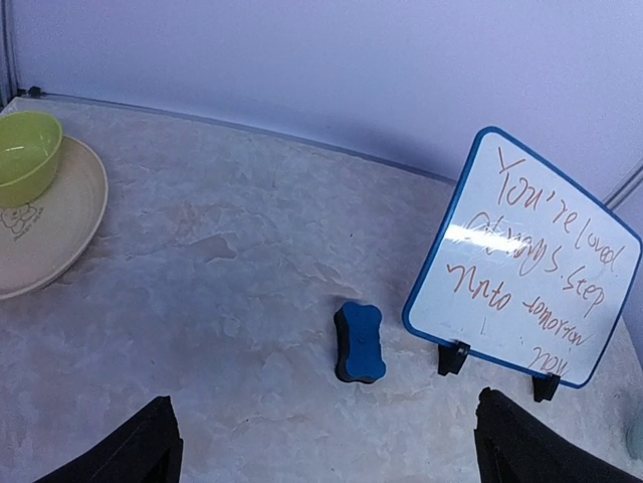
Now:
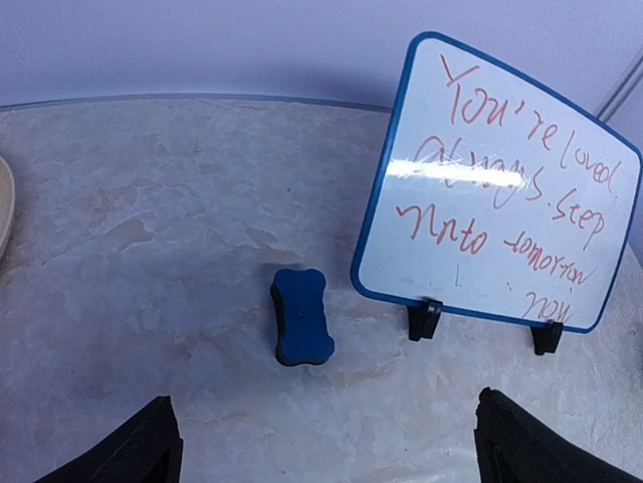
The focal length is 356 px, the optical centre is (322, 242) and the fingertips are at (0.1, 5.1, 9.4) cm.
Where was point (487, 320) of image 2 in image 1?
[500, 366]
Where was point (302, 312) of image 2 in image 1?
[363, 338]
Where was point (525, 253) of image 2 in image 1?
[538, 314]
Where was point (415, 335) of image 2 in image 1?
[443, 370]
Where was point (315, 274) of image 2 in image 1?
[374, 309]
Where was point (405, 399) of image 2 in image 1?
[431, 422]
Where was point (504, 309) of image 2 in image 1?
[515, 358]
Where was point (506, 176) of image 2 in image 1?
[532, 250]
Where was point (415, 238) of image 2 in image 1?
[457, 292]
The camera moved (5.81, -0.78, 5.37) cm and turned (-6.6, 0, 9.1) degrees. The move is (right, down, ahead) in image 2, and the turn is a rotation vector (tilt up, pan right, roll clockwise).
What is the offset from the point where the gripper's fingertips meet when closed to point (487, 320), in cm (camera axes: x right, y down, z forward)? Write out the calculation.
Same point in image 1: (500, 366)
Lens distortion: too large to triangulate
Estimated depth ≈ 30.9 cm
Right of the camera ≈ 15.8 cm
Down from the camera ≈ 7.5 cm
Offset = (right, down, depth) − fingertips = (15.8, 7.5, 30.9) − (0.1, 5.1, 9.4) = (15.7, 2.4, 21.5) cm
Between the fingers? no
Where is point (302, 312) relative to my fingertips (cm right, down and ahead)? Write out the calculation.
Same point in image 1: (363, 338)
Lens distortion: small
Corrected for the turn = (363, 338) rotated by (6.6, 0, -9.1) degrees = (373, 288)
Shift in x = 373 − 302 = 71 px
Pixels from centre = 373 − 322 = 51 px
Depth = (focal length × move right − pixels from centre × move ahead) / shift = (356 × 5.81 − 51 × 5.37) / 71 = (2068.36 − 273.87) / 71 = 1794.49 / 71 = 25.3 cm
Right of the camera = (x − centre x) × depth / focal length = (302 − 322) × 25.3 / 356 = -1.4 cm
Down from the camera = (y − centre y) × depth / focal length = (312 − 242) × 25.3 / 356 = 5.0 cm
Offset = (right, down, depth) − fingertips = (-1.4, 5.0, 25.3) − (0.1, 5.1, 9.4) = (-1.5, -0.1, 15.9) cm
Between the fingers? no
